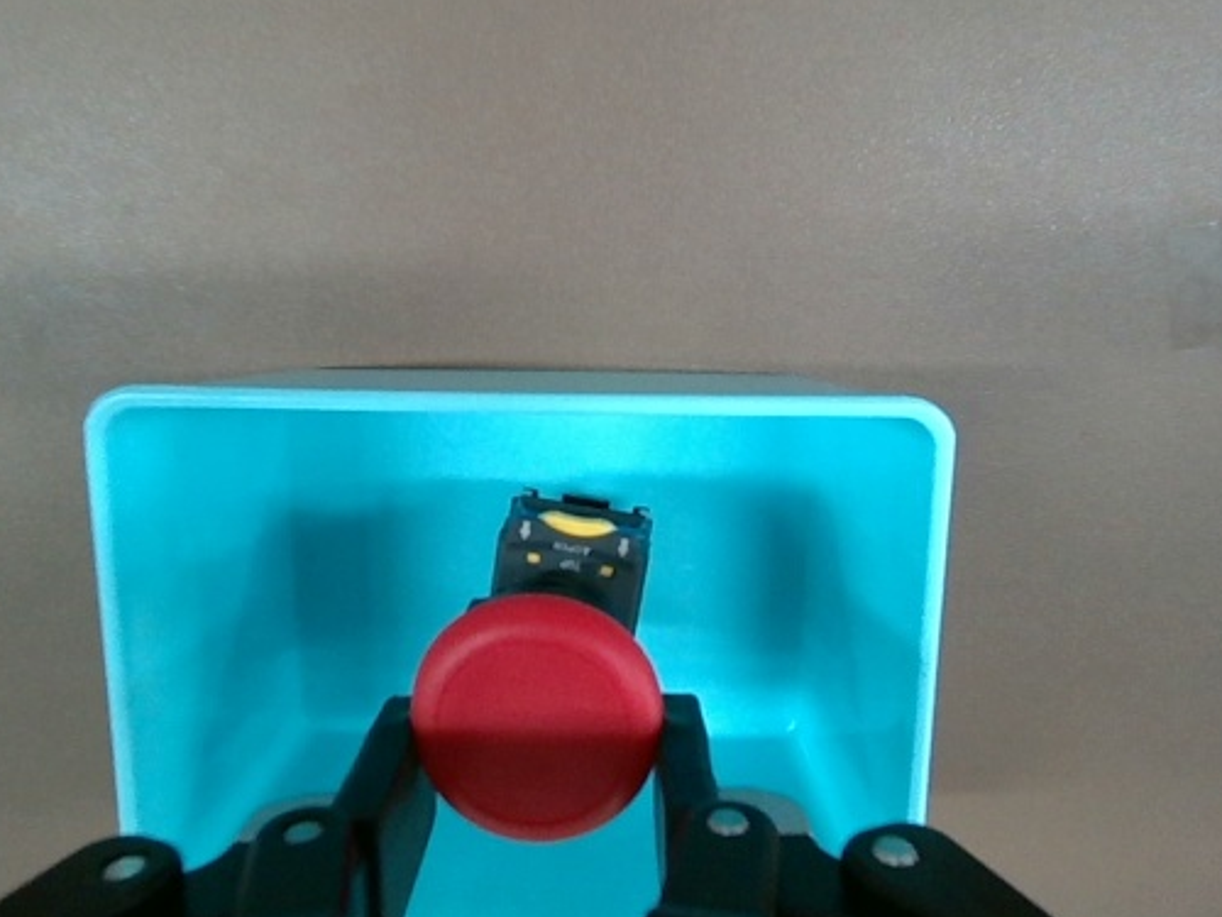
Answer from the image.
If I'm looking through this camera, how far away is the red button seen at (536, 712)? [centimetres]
14.1 centimetres.

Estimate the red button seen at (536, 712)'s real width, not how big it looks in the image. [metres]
0.037 metres.

